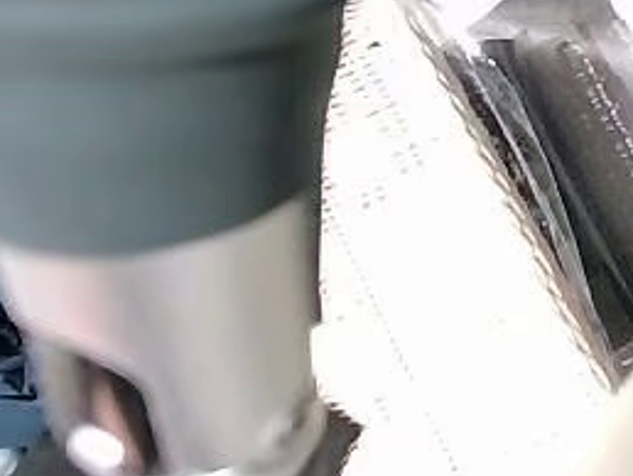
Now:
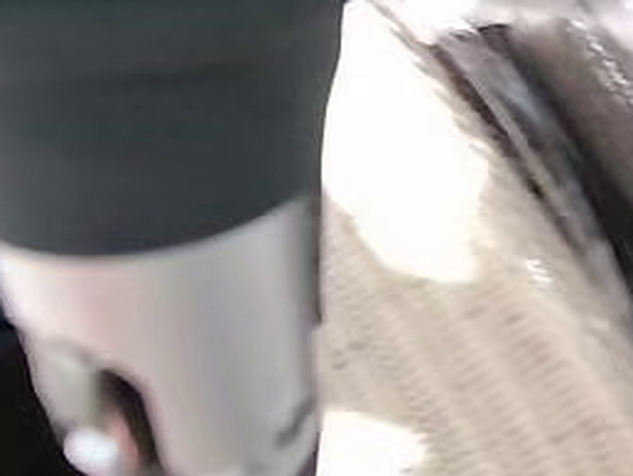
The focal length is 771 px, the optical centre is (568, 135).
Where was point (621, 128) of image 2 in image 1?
[603, 145]
